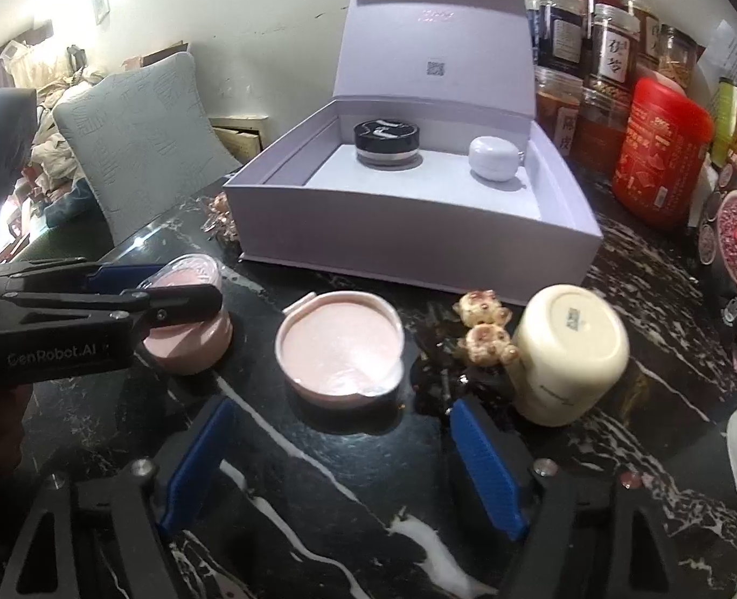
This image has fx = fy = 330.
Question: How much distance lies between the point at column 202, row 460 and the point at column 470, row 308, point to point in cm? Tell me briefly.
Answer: roughly 11.4 centimeters

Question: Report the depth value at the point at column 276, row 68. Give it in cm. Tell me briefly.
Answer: The depth is 66.0 centimeters.

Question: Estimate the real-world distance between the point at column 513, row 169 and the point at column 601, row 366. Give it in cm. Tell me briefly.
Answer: Straight line: 22.6 centimeters.

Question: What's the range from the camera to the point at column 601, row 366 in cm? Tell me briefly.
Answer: 10.2 centimeters from the camera.

